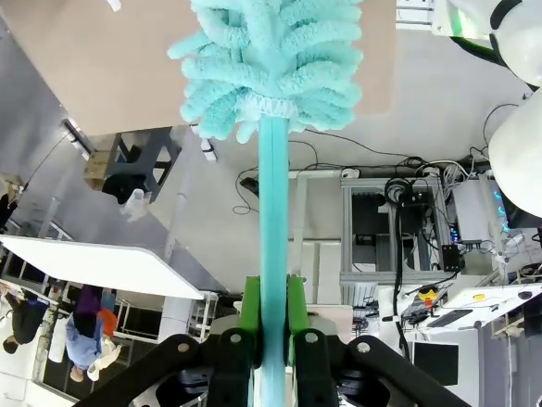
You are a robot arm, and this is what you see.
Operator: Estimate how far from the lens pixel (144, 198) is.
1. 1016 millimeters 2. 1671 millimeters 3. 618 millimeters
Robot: 2.
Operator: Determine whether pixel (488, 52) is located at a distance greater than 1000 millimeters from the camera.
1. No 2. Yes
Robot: 1.
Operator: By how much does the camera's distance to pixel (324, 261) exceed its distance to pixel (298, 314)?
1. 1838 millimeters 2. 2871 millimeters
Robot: 2.
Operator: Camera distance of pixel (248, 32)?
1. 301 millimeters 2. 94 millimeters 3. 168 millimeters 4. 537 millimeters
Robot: 2.
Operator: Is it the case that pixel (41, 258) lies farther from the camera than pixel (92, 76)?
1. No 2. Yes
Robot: 2.
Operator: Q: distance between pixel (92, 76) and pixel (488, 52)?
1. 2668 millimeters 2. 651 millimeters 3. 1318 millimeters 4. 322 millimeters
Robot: 2.
